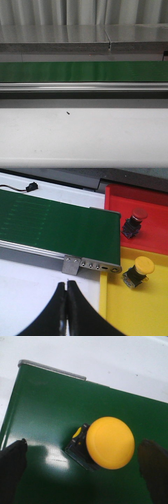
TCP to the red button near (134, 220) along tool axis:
0.323 m
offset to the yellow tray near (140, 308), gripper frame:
0.148 m right, 0.169 m down, 0.192 m forward
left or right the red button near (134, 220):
right
